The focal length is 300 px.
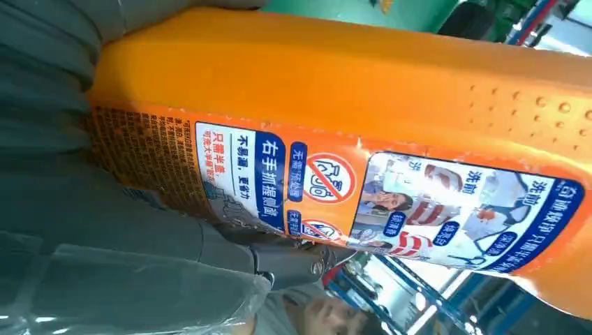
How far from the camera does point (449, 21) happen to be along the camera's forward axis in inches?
31.47
